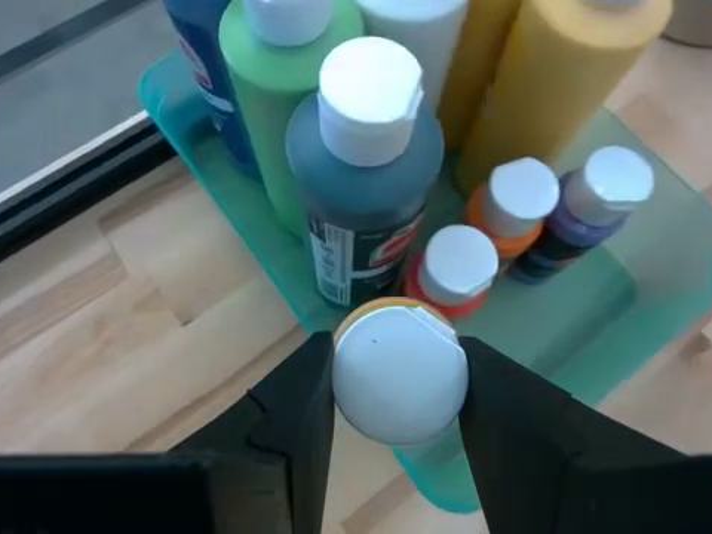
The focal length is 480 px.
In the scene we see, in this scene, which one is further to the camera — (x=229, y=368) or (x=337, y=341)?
(x=229, y=368)

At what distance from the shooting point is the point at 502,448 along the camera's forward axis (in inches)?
3.07

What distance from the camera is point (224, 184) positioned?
289 millimetres

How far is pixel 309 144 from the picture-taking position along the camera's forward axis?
14.2 centimetres

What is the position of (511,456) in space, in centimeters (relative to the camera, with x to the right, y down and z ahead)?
(2.4, 3.0, 7.5)

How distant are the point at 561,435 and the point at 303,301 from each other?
213 mm

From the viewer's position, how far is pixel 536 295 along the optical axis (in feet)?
0.905

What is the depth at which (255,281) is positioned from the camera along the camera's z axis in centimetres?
27.5

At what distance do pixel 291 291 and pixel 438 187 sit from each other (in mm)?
109

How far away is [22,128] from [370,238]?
1.466 m

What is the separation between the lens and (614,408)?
0.849 feet

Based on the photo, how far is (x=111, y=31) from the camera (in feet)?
4.492

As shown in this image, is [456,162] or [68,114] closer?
[456,162]

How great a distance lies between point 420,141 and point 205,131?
190mm

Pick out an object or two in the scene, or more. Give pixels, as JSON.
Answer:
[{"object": "translucent green tray", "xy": [674, 254]}]

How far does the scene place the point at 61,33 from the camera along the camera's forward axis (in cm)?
136.3

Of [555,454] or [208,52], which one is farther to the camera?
[208,52]

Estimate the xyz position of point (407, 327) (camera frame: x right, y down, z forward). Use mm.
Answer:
(10, 12, 94)
